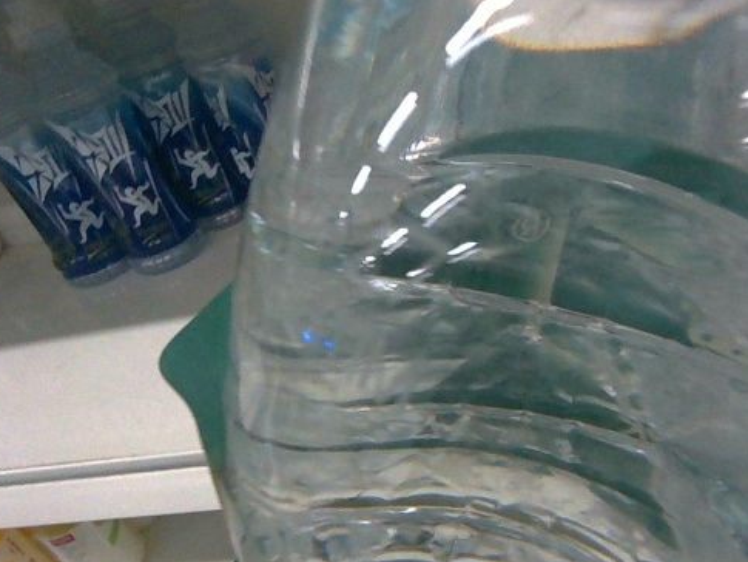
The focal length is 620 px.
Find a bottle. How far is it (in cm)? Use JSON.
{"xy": [93, 125], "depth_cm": 46.5}
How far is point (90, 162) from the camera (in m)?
0.48
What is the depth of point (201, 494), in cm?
34.7
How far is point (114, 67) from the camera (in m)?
0.49
